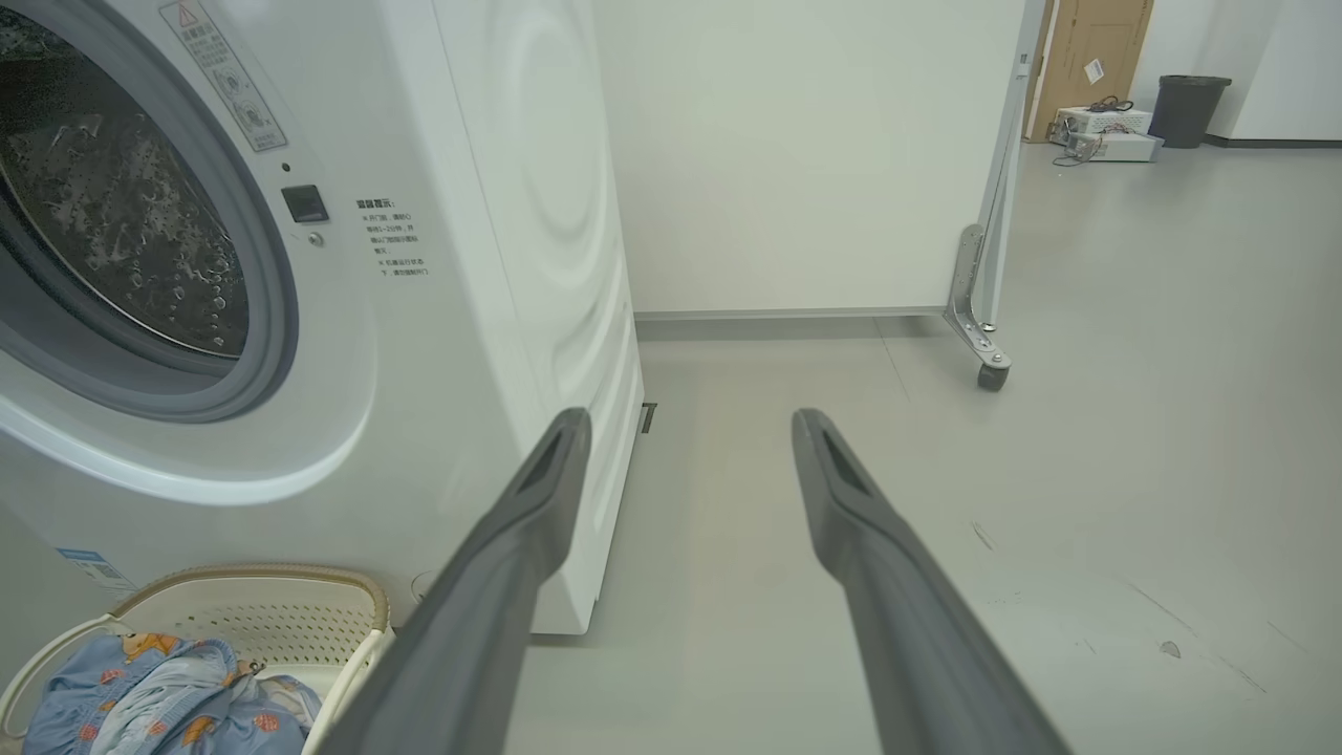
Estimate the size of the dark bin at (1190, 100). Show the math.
True size ≈ 26.9 cm
Edges: (1180, 147), (1196, 75)
Size in pixels = √((1196 − 1180)² + (147 − 75)²) = 74 px
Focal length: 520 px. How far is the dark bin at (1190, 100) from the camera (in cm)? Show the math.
Distance = focal length × true size / size in pixels = 520 × 26.9 / 74 = 189.0 cm
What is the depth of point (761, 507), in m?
0.688
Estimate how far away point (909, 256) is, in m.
0.888
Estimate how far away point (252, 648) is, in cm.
52.4
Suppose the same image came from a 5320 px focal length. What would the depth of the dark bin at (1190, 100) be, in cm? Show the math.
Distance = focal length × true size / size in pixels = 5320 × 26.9 / 74 = 1933.9 cm
